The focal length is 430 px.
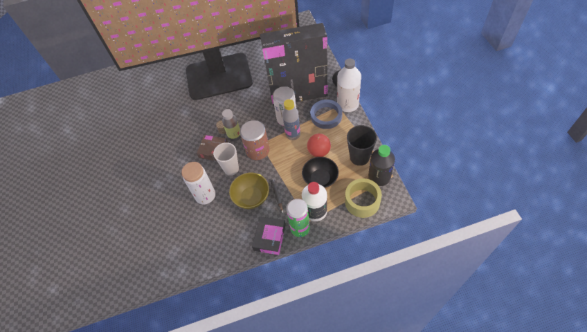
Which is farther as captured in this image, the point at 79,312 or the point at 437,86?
the point at 437,86

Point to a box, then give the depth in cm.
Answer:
(268,235), 115.6 cm

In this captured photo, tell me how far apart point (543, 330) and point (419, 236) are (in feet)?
2.05

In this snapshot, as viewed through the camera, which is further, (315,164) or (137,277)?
(315,164)

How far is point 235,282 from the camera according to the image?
2.03m

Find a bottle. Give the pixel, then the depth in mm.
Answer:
[291, 120], 1262 mm

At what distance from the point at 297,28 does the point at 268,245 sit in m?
0.61

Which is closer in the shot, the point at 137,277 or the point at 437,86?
the point at 137,277

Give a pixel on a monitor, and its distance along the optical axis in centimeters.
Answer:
(189, 34), 133.1 centimeters

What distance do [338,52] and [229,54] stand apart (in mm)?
1350

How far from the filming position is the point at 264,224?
46.22 inches

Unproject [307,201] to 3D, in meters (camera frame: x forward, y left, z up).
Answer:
(1.118, -0.037, -0.092)

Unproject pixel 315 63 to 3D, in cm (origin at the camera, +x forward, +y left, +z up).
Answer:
(129.1, -6.5, 30.7)

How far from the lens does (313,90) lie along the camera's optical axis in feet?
4.57

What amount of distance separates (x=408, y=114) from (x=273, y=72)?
1369 mm

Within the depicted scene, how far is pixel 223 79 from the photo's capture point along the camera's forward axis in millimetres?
1492

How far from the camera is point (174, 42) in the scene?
1.34 m

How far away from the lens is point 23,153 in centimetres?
140.3

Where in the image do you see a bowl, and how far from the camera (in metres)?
[320, 171], 1.275 metres

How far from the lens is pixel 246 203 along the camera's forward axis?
1.24 m

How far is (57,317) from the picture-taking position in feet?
3.66
